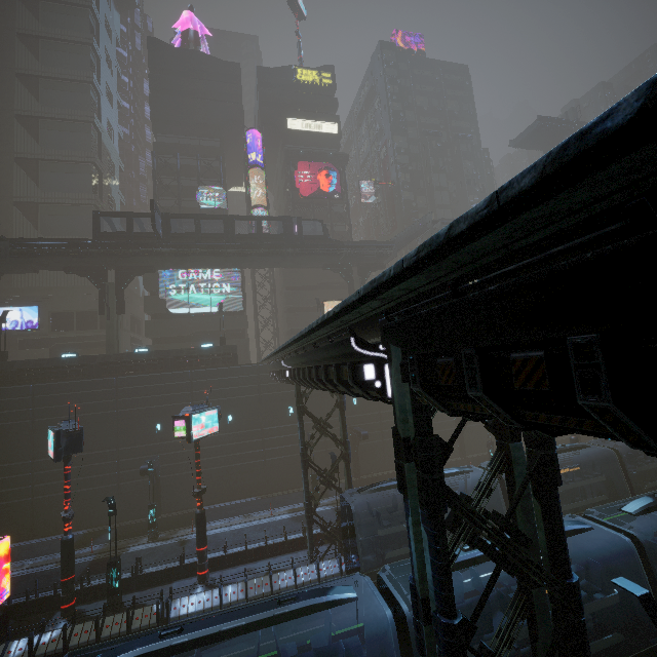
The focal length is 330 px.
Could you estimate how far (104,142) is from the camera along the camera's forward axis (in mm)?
48312

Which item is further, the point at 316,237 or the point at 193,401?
the point at 316,237

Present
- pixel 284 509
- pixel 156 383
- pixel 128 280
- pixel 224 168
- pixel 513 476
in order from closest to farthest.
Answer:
pixel 513 476 < pixel 284 509 < pixel 156 383 < pixel 128 280 < pixel 224 168

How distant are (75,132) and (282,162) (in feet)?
92.3

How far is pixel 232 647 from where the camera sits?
14.1 metres

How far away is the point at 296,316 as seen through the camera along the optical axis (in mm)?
44094

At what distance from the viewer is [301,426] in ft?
61.9

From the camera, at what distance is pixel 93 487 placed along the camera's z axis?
27062 mm

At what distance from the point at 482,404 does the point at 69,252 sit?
121 ft

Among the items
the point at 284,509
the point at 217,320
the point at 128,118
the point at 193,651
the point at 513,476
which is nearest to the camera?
the point at 513,476

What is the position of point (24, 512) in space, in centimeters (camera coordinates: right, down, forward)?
(-2382, 1442, 2570)

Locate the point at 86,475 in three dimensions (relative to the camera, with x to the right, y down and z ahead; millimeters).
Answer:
(-19916, 12136, 27062)

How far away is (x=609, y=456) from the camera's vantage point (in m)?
19.4

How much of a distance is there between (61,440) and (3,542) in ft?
61.8

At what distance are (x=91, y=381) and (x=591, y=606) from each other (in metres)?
33.4

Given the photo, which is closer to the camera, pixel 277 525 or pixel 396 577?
pixel 396 577

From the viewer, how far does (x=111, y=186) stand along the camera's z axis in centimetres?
5009

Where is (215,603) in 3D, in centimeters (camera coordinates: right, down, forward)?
(-546, 1321, 1580)

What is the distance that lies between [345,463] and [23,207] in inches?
2030

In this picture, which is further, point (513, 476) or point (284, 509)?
point (284, 509)

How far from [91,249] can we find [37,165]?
25495mm

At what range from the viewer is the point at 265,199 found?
45875 mm

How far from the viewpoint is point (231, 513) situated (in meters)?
26.8
